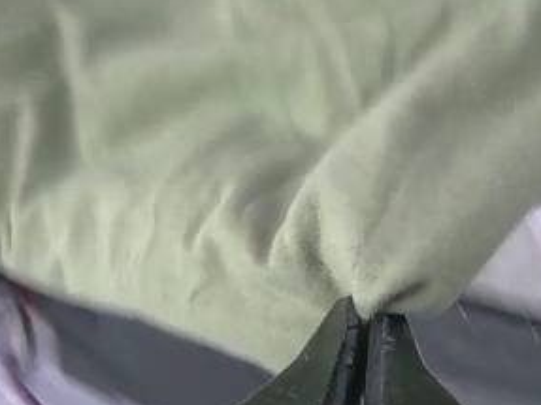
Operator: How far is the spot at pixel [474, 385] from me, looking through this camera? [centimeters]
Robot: Looks like 25.8 centimetres.
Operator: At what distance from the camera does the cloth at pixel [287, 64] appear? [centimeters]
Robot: 25.7 centimetres.
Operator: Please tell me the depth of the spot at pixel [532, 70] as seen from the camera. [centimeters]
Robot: Maybe 18.3 centimetres.
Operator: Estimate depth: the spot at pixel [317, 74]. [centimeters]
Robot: The spot at pixel [317, 74] sits about 25.0 centimetres away.
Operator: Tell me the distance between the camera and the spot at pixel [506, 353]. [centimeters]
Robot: It's about 24.5 centimetres away.
